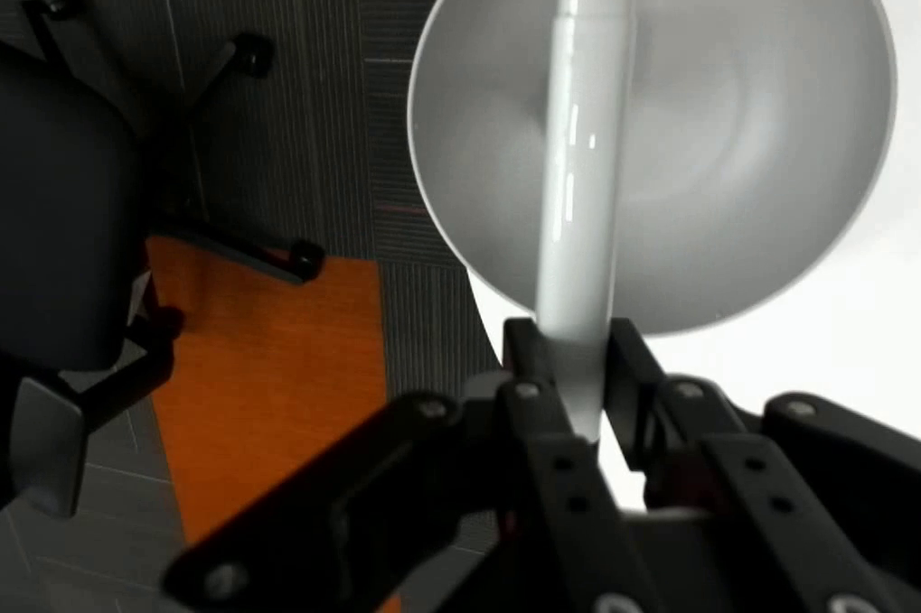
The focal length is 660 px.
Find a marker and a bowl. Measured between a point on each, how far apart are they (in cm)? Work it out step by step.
Marker: at (581, 162), depth: about 14.7 cm
Bowl: at (730, 253), depth: about 27.7 cm
Difference in the image plane: about 9.0 cm
Depth difference = 27.7 - 14.7 = 13.0 cm
Straight-line distance = sqrt(difference in the image plane^2 + depth difference^2) = sqrt(9.0^2 + 13.0^2) = 15.8 cm
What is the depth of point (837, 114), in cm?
24.6
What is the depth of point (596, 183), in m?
0.148
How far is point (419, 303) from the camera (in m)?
1.210
